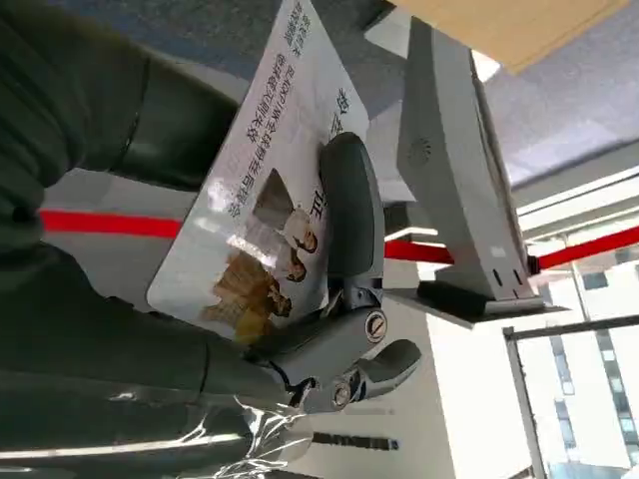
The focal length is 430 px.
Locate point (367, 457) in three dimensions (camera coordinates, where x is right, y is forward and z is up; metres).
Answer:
(0.352, 3.061, -1.568)

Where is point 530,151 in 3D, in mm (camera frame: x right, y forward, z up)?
(1345, 2665, 563)

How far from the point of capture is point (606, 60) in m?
1.784

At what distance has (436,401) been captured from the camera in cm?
282.9

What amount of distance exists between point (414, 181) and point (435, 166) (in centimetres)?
8.4

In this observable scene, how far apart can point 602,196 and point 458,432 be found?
84.90 inches

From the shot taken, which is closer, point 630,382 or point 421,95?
point 421,95

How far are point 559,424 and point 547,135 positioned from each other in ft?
7.564

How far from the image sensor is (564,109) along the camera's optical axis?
2.167 m

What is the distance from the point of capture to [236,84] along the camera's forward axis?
1671 mm

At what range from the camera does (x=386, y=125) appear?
2.129 m

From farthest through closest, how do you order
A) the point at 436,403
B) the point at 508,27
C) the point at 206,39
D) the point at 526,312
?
the point at 436,403, the point at 206,39, the point at 526,312, the point at 508,27

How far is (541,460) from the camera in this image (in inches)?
128.40

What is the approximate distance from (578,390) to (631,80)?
2.357 meters

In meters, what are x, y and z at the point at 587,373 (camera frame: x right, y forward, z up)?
(2.056, 3.162, -1.030)

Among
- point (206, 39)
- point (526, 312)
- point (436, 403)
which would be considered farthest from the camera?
point (436, 403)

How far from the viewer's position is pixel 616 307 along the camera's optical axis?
120.64 inches

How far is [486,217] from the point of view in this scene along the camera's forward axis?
3.954 ft

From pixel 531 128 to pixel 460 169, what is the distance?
1.453m

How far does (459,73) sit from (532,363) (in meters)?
2.960

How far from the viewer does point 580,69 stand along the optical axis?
183.2 centimetres

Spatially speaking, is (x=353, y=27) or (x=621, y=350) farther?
(x=621, y=350)

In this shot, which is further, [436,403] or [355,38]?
[436,403]
